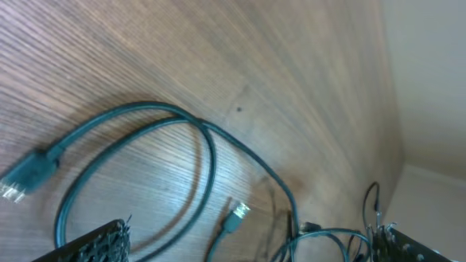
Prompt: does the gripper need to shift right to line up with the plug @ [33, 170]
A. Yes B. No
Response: B. No

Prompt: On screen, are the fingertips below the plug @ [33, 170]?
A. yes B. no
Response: A. yes

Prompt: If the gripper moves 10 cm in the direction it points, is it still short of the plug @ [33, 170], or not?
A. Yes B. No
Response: B. No

